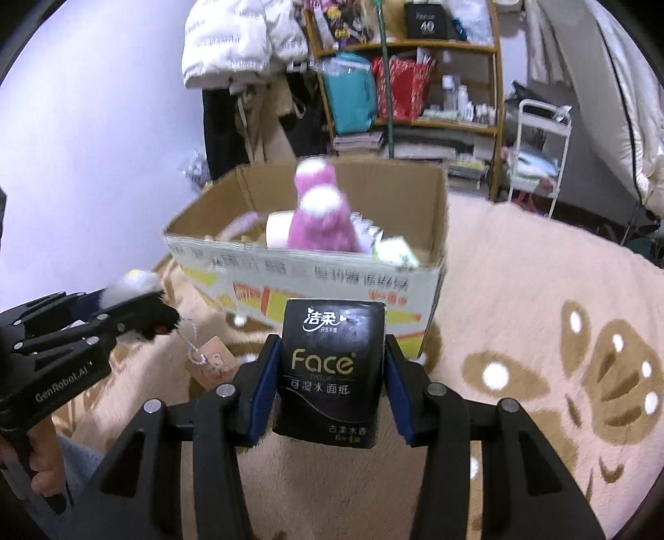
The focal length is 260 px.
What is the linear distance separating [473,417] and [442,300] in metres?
0.194

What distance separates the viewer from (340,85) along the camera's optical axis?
2.446 feet

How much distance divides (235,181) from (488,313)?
1.102 feet

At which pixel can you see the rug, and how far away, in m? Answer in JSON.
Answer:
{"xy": [519, 291], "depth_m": 0.231}

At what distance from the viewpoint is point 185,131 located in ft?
3.027

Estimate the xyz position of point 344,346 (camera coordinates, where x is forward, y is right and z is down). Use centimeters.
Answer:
(10.3, 0.6, 2.9)

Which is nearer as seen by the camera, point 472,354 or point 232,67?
point 472,354

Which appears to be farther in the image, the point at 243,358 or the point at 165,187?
the point at 165,187

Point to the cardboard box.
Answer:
(436,216)

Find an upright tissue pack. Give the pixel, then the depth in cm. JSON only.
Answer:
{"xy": [332, 370], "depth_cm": 10.0}

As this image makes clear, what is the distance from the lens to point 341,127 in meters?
0.904

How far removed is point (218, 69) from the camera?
0.516 meters

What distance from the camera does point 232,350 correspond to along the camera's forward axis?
24.5cm

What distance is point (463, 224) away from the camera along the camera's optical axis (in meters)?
0.328

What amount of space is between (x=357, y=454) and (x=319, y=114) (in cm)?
121.3

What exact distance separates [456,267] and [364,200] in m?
0.131

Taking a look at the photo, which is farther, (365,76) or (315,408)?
(365,76)

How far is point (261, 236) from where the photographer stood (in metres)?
0.268

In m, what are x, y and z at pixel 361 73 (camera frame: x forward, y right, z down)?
(0.704, 0.109, -0.722)

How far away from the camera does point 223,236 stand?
0.836 ft
